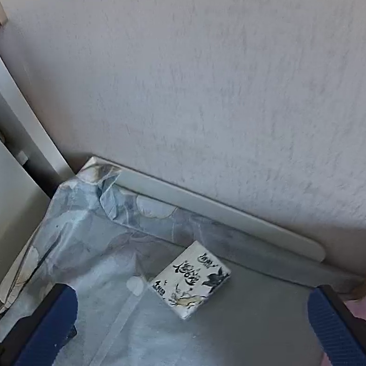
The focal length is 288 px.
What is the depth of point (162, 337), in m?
0.246
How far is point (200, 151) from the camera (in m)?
0.222
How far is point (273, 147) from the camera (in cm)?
17.9
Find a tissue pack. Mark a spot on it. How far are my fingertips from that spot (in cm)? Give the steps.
Where the fingertips would meet: pixel (188, 283), depth ≈ 12.9 cm
Tissue pack: pixel (191, 280), depth ≈ 25.6 cm
Ahead = object depth - fingertip depth = 25.6 - 12.9 = 12.7 cm
Right of the fingertips ≈ 0.4 cm
Down from the fingertips ≈ 3.2 cm
Straight-line distance = sqrt(ahead^2 + right^2 + down^2) = sqrt(12.7^2 + 0.4^2 + 3.2^2) = 13.1 cm
